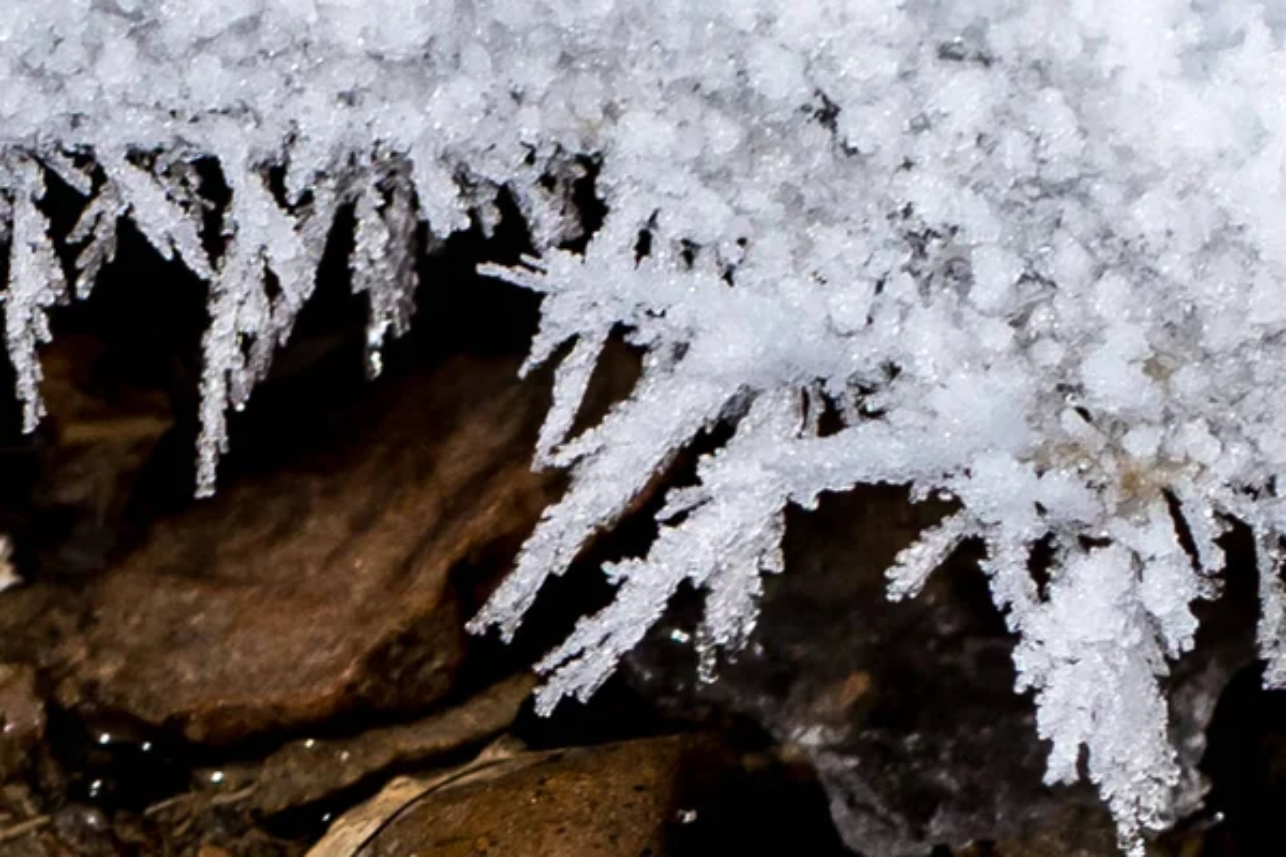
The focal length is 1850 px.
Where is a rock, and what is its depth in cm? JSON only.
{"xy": [318, 564], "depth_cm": 36.4}
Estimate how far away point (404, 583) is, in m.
0.36
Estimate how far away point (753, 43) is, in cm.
26.8
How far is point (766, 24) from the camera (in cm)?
26.7
